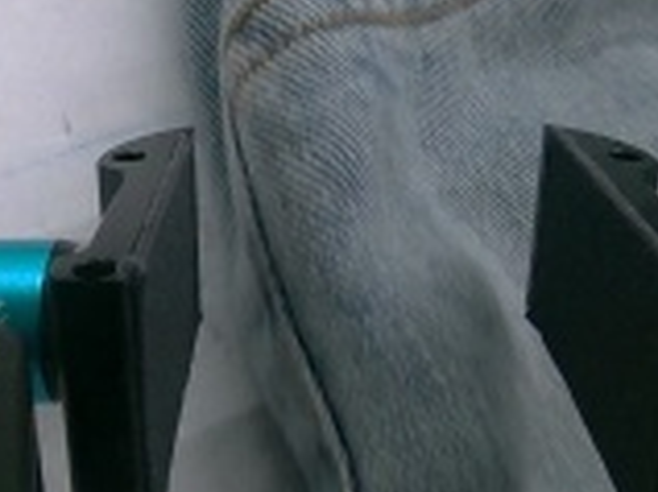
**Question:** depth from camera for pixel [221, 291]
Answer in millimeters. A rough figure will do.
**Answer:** 116 mm

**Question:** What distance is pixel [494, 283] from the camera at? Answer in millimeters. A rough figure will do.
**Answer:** 126 mm

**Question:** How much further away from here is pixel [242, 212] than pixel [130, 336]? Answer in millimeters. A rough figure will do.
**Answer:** 40 mm

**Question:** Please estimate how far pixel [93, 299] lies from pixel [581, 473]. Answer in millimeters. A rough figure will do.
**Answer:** 67 mm

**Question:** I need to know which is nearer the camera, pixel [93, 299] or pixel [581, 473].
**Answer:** pixel [93, 299]

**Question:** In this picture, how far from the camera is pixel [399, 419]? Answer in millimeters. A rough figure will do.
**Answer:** 102 mm

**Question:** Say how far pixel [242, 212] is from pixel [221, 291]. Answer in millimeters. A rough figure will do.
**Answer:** 10 mm

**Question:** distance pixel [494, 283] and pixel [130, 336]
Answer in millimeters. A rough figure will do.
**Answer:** 65 mm

